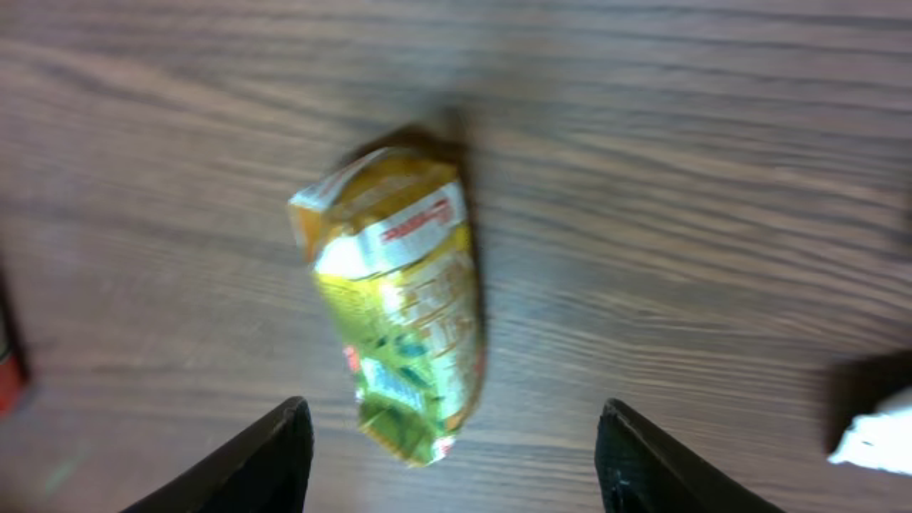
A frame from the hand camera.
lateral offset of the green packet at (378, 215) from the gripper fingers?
Left by 0.024 m
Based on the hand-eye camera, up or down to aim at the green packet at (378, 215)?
Up
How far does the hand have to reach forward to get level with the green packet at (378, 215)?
0.071 m
